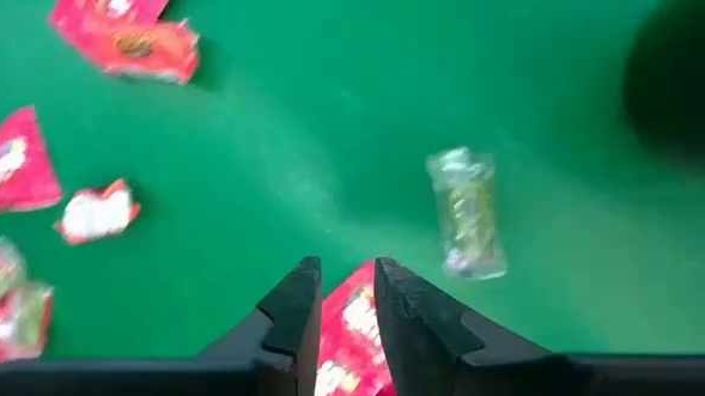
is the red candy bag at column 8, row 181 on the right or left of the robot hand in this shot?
left
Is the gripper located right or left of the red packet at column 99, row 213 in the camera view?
right
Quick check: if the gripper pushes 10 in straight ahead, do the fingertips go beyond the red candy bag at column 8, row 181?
yes
